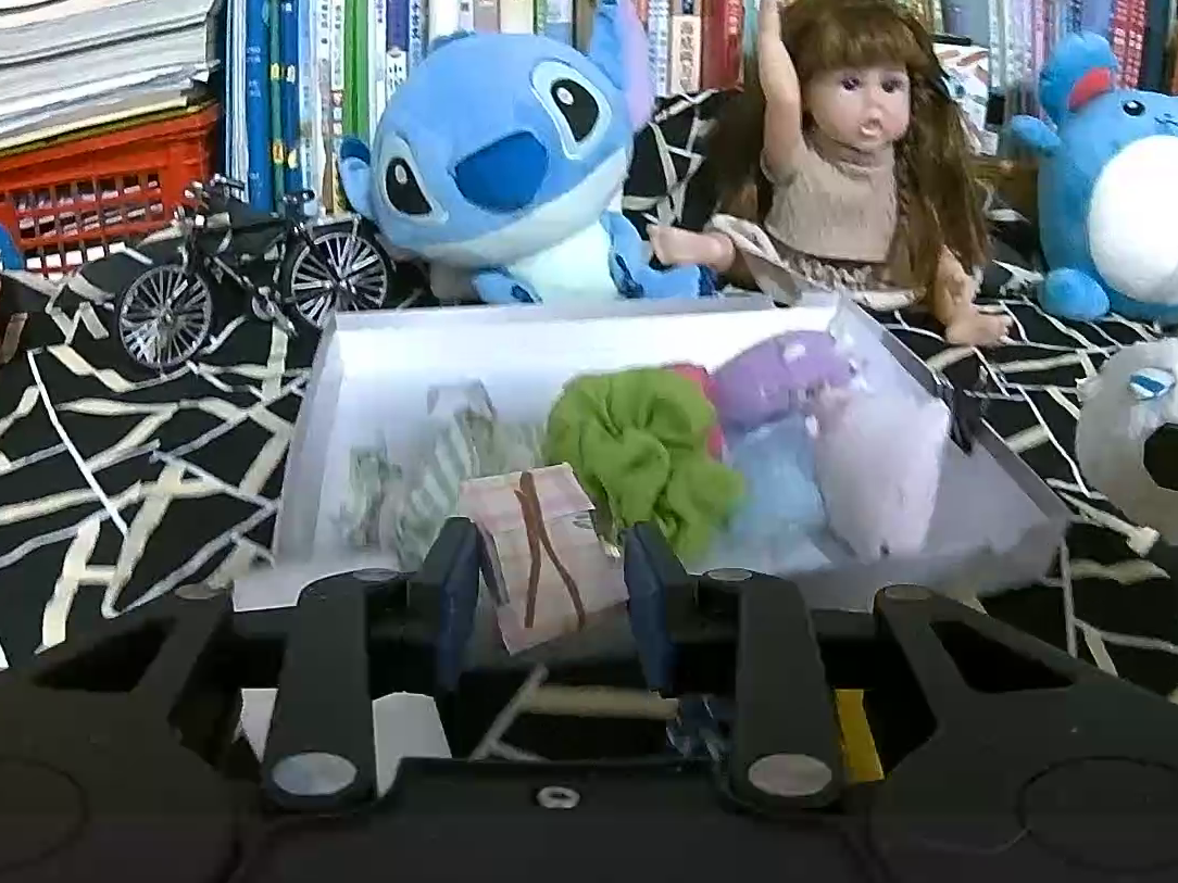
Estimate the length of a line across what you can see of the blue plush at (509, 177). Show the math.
Actual size ≈ 15.3 cm
Endpoints: (366, 217), (632, 144)
Size in the image = sqrt((632 - 366)^2 + (217 - 144)^2) = 276 px
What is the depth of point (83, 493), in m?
0.322
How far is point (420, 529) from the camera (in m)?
0.252
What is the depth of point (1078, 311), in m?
0.521
